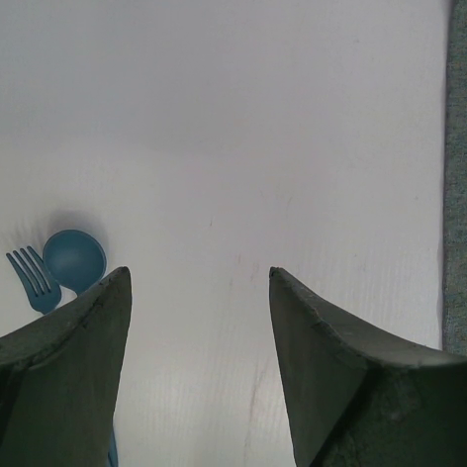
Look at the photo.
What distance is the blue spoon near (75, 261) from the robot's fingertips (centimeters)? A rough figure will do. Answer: It measures 14 centimetres.
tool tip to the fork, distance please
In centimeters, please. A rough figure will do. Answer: Around 16 centimetres, I'd say.
